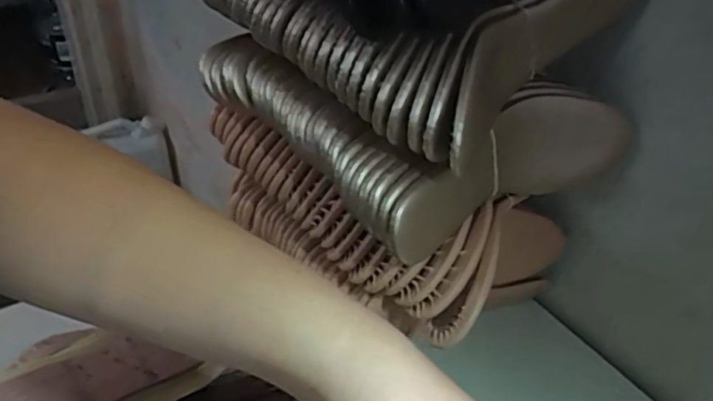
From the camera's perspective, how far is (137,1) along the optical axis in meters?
1.56

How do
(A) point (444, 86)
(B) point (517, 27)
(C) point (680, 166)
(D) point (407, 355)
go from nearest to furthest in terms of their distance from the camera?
(D) point (407, 355)
(A) point (444, 86)
(B) point (517, 27)
(C) point (680, 166)

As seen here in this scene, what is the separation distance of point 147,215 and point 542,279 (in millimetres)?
398

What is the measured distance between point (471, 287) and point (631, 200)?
0.20 meters

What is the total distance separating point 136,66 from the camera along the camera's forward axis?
67.13 inches

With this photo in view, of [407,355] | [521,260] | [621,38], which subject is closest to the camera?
[407,355]

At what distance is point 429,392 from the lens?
216mm

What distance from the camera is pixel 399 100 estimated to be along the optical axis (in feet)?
1.08

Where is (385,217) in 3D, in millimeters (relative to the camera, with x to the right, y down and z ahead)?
(17, 10, 345)

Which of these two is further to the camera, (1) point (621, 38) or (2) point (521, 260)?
(2) point (521, 260)

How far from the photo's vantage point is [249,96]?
0.45 metres

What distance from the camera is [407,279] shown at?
0.39m

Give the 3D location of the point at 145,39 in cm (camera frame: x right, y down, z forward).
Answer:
(-58.8, -45.0, 161.1)

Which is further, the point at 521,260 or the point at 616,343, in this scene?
the point at 616,343

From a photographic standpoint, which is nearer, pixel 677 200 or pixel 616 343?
pixel 677 200

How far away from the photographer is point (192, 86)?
157.3 cm

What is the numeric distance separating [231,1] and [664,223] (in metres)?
0.39

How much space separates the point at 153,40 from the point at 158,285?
1.51 metres

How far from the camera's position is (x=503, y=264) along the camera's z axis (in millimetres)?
517

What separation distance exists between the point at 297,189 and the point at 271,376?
0.24 metres

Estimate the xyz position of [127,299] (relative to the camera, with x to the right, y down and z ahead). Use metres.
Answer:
(-0.093, 0.040, 0.234)

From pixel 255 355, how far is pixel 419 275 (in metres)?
0.18

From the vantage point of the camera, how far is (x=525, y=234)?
50.5 cm
